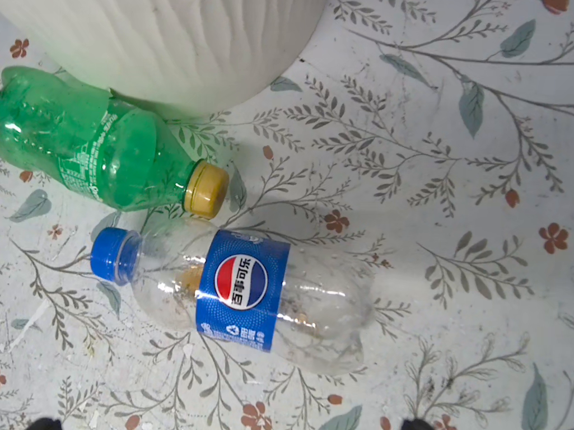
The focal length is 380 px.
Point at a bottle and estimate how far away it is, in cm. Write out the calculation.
Pixel: (61, 126)
Endpoints: (82, 193), (121, 100)
Size in the image = sqrt((121 - 82)^2 + (193 - 100)^2) = 101 px
True size ≈ 5.7 cm
Depth = focal length * true size / size in the image = 380 * 5.7 / 101 = 21.4 cm
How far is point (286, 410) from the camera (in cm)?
23.1
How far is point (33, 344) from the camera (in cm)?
26.0
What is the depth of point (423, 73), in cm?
25.6
